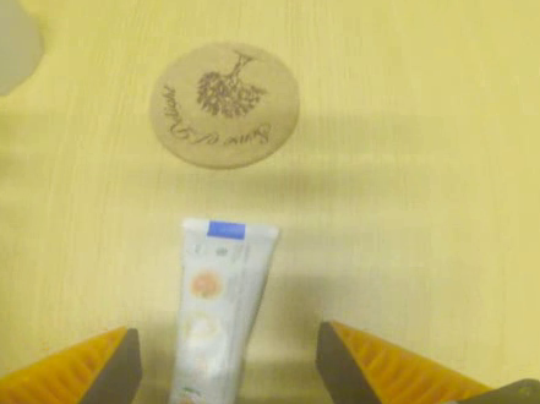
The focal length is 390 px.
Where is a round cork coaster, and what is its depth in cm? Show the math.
Location: (228, 99)
Opposite edges: (151, 105), (298, 105)
Apparent size = 298 - 151 = 147 px
Physical size ≈ 9.3 cm
Distance = focal length * physical size / apparent size = 390 * 9.3 / 147 = 24.7 cm
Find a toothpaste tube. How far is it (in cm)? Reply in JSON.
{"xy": [228, 250], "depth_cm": 20.0}
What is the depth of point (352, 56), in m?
0.25
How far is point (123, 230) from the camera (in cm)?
21.8
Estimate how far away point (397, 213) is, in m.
0.20
